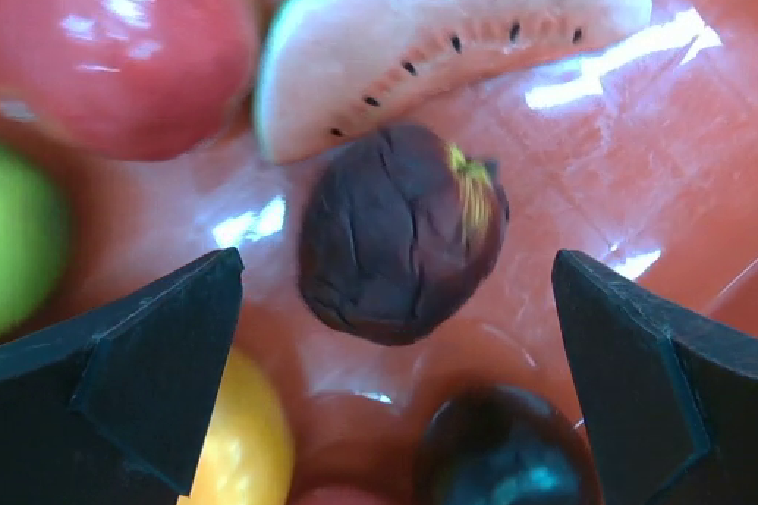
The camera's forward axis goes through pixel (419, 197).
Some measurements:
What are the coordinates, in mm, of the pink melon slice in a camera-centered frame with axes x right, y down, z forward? (13, -63, 184)
